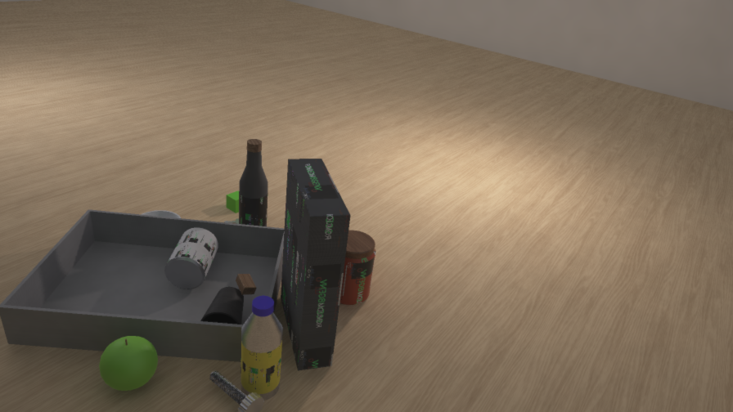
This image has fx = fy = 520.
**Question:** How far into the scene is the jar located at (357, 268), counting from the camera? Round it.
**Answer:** Approx. 0.95 m.

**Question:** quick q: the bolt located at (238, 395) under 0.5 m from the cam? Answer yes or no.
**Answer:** No.

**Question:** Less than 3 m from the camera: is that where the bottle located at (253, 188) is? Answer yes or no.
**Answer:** Yes.

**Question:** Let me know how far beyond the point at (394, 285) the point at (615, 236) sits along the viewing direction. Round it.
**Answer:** Approx. 0.30 m.

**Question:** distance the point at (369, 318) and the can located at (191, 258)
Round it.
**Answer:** Approx. 0.35 m.

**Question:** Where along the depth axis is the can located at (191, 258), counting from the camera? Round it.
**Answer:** Approx. 0.95 m.

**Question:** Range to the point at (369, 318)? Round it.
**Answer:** Approx. 0.97 m.

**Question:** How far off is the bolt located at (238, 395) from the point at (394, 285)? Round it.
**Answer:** Approx. 0.42 m.

